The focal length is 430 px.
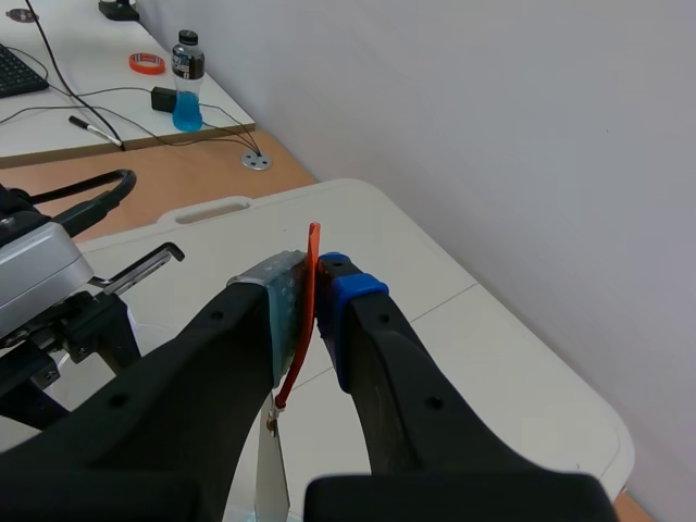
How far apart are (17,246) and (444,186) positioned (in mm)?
685

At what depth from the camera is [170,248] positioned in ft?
0.841

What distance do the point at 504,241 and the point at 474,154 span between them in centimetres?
15.2

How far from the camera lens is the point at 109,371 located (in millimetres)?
385

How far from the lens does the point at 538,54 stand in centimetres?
57.0

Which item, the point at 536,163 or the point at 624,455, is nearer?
the point at 624,455

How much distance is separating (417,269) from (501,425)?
22.5cm

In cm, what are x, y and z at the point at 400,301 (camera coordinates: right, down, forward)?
(5.8, 5.5, 54.0)

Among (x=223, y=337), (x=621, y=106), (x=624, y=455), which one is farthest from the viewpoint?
(x=621, y=106)

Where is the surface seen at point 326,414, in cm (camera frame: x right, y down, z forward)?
(-2.7, 15.2, 41.3)

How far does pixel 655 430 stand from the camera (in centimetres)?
62.3

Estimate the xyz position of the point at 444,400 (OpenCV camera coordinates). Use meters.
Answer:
(0.014, 0.022, 0.066)

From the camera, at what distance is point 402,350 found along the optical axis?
7.8cm

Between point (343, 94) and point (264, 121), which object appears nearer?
point (343, 94)

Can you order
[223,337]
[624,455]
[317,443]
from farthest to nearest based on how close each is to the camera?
[624,455] → [317,443] → [223,337]

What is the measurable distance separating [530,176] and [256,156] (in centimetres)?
64.6

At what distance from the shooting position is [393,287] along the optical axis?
55.4 centimetres

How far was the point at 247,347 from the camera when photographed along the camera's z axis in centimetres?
9.2

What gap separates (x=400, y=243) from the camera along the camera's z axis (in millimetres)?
617

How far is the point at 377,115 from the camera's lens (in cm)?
81.5

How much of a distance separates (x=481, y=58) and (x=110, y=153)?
0.761 m

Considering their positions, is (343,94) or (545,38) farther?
(343,94)

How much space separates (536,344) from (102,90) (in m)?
1.101
